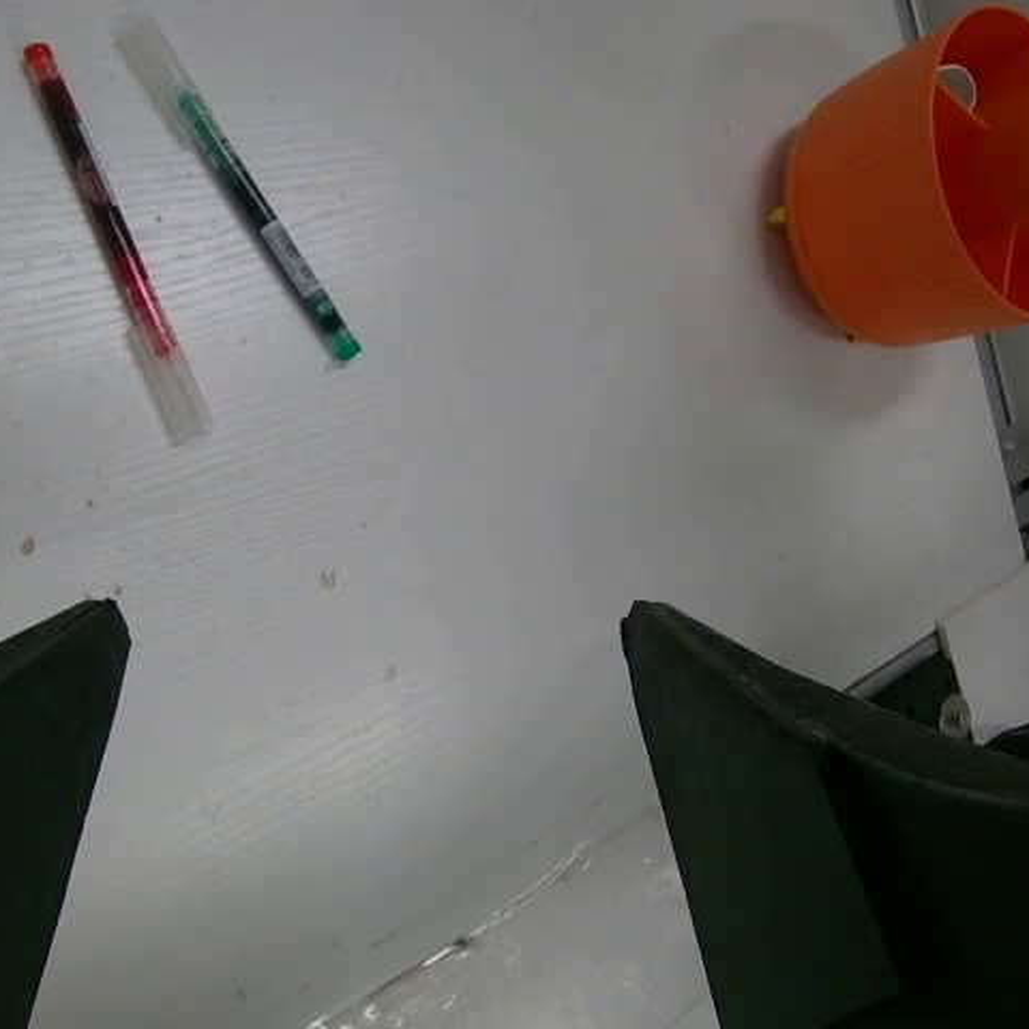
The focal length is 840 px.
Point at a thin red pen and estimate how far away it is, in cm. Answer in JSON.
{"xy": [166, 365], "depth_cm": 30.0}
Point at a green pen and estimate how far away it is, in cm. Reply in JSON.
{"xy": [155, 63], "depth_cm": 30.4}
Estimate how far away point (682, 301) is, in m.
0.418
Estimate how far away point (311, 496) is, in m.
0.325
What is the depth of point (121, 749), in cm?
28.9
